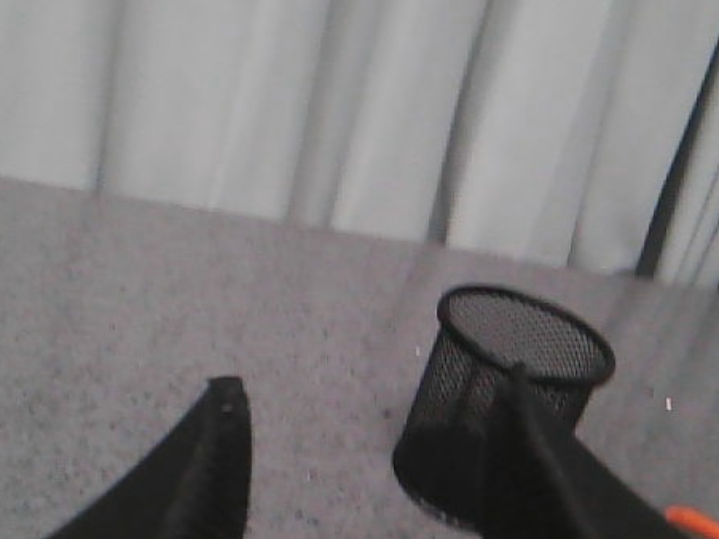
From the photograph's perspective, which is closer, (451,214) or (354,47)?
(354,47)

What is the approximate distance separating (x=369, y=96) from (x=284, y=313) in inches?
8.62

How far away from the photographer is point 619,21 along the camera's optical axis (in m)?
0.666

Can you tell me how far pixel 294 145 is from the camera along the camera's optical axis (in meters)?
0.648

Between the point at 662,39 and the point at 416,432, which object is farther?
the point at 662,39

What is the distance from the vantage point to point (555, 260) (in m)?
0.770

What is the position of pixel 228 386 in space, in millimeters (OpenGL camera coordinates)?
(-18, -16, -112)

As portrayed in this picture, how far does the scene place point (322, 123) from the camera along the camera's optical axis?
667 millimetres

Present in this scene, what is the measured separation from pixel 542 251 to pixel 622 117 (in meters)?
0.150

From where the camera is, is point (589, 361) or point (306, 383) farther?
point (306, 383)

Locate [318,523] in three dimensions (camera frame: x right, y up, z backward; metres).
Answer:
(-0.019, -0.117, -0.375)

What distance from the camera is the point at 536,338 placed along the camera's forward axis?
41.4 cm

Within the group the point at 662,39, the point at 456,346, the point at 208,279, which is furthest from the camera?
the point at 662,39

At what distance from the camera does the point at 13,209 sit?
22.56 inches

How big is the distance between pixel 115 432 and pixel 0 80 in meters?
0.333

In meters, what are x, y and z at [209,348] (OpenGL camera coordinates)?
(-0.090, -0.047, -0.481)

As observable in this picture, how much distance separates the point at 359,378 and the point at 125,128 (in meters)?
0.305

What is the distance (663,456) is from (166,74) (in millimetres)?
459

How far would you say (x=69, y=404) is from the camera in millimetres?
403

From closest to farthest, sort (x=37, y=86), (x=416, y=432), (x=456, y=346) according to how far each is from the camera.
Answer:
(x=456, y=346) → (x=416, y=432) → (x=37, y=86)

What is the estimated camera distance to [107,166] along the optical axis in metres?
0.649

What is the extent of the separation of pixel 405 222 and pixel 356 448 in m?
0.336

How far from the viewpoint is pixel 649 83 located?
0.733 meters
